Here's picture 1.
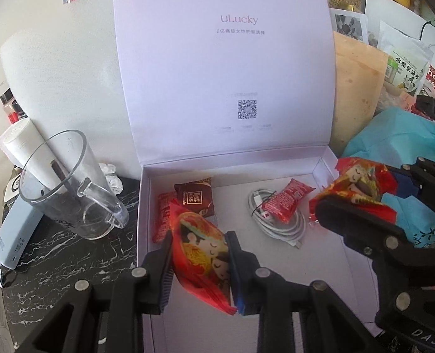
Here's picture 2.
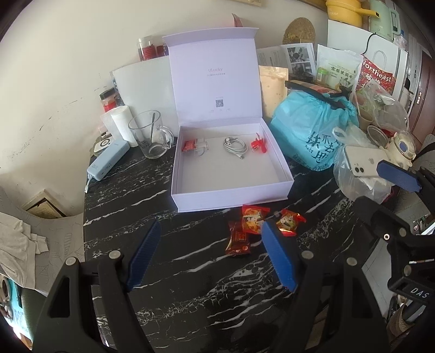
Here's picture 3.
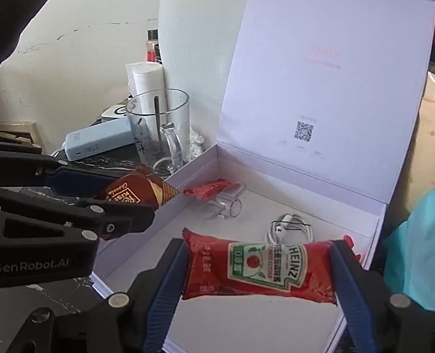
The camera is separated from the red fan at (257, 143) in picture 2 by 39.7 centimetres.
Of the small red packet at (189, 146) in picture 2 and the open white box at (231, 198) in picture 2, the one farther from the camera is the small red packet.
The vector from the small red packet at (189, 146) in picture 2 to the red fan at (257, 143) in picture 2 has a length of 16.7 centimetres.
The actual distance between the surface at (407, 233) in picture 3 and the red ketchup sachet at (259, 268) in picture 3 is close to 15.8 centimetres.
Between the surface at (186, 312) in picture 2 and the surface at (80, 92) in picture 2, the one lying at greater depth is the surface at (80, 92) in picture 2.
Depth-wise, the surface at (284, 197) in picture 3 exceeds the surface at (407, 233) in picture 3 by 14.6 centimetres.
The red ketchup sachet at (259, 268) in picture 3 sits 11.4 centimetres from the camera.
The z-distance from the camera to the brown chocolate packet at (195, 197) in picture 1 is 18.9 centimetres.
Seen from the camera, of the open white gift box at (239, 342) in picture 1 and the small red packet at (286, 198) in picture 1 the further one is the small red packet.
